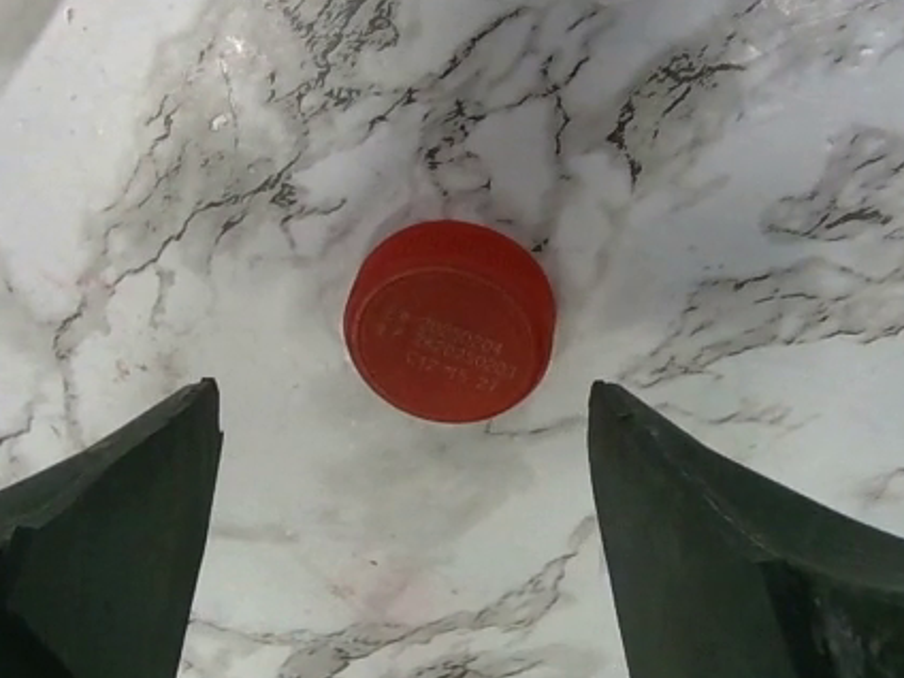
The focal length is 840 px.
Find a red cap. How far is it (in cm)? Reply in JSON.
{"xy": [450, 318], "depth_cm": 15.3}
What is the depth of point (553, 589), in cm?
20.4
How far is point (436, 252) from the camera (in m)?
0.151
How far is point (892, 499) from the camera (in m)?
0.175
